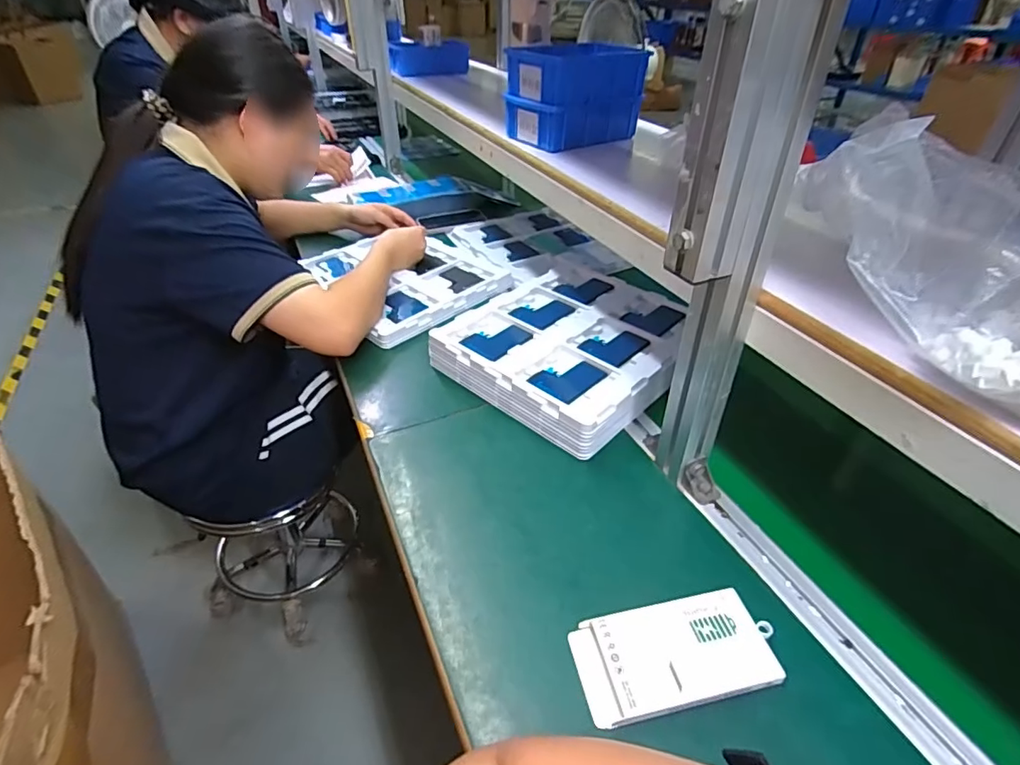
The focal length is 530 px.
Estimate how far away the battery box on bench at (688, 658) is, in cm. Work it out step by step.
Edge pixels: (580, 681), (772, 628)
Physical size ≈ 16.5 cm
Size in pixels = √((772 − 580)² + (681 − 628)²) = 199 px
Depth = focal length × physical size / size in pixels = 530 × 16.5 / 199 = 43.9 cm
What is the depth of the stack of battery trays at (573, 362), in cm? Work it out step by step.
Edge pixels: (430, 330), (609, 442)
Physical size ≈ 30.5 cm
Size in pixels = √((609 − 430)² + (442 − 330)²) = 211 px
Depth = focal length × physical size / size in pixels = 530 × 30.5 / 211 = 76.6 cm
